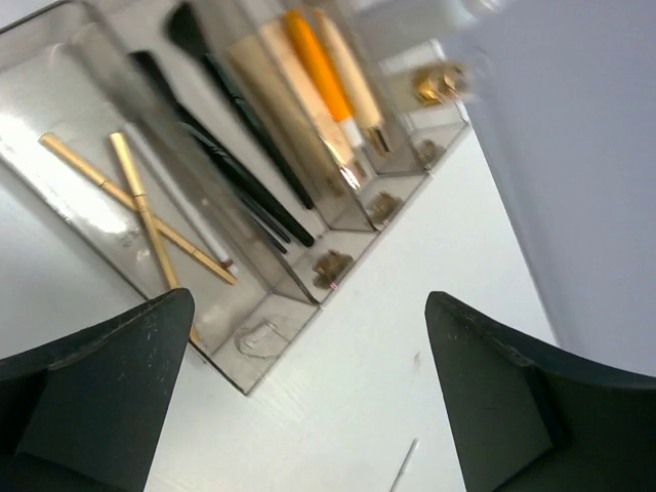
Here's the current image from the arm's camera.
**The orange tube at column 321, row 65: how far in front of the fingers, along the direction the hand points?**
8.9 in

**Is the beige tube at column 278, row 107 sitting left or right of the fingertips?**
left

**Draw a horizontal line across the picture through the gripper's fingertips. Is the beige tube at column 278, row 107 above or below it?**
above

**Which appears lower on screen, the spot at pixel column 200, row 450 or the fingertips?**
the spot at pixel column 200, row 450

